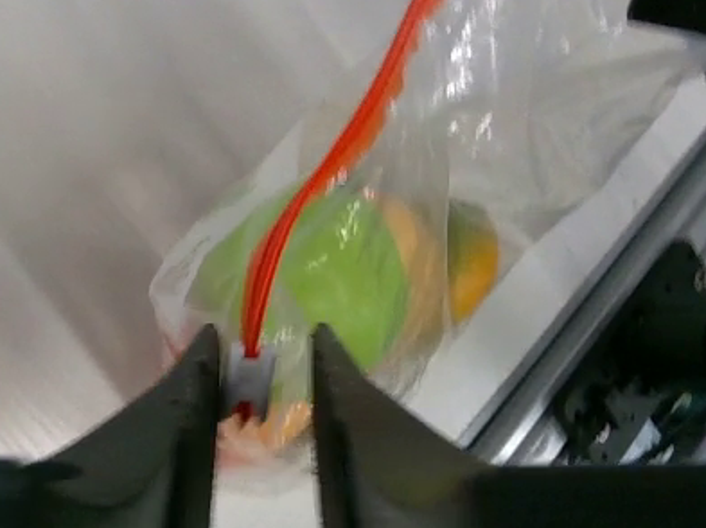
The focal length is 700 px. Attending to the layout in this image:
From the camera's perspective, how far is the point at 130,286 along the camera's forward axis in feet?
1.106

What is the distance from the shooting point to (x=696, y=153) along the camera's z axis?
0.622 m

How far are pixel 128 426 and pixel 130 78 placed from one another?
0.294 meters

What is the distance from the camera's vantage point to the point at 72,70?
33.0cm

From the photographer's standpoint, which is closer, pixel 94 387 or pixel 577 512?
pixel 577 512

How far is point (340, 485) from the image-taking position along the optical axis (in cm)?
9.7

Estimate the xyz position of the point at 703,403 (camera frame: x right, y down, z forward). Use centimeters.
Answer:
(26.3, 10.5, 56.3)

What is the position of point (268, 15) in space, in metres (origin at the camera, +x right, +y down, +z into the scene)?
(-0.048, -0.142, 0.395)

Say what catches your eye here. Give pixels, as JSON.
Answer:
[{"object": "zipper", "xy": [412, 17]}]

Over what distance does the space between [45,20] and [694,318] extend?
0.443 metres

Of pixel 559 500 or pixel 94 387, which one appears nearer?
pixel 559 500

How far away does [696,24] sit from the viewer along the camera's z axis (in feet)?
0.727

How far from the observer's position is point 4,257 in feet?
1.003

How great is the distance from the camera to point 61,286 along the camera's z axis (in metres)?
0.319

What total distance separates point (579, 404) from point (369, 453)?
1.457 feet

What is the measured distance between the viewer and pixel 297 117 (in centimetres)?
40.0

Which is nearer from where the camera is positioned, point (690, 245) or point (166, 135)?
point (166, 135)

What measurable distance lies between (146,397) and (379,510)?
0.049 meters
